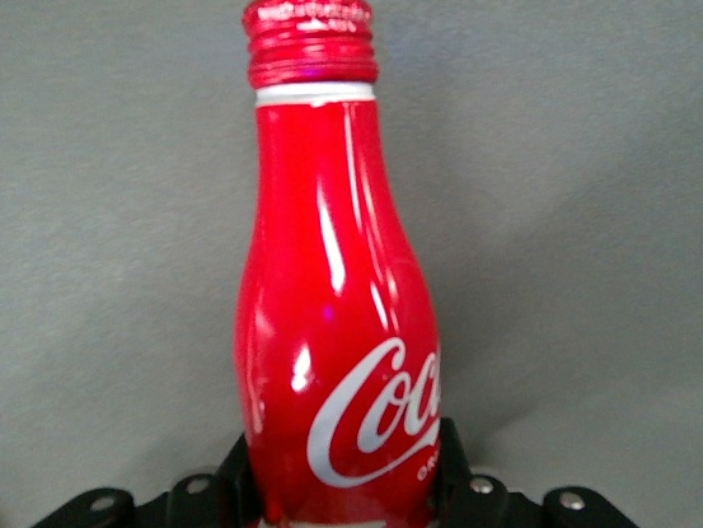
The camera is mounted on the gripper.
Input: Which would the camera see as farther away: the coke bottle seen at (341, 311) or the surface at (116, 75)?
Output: the surface at (116, 75)
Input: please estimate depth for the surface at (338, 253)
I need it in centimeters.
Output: 10.7 cm
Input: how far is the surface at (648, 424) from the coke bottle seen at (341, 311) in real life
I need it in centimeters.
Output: 12.8 cm
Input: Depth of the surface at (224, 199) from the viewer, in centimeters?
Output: 15.0 cm
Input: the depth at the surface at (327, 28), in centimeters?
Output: 10.5 cm
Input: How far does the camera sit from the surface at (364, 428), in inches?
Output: 4.4 in
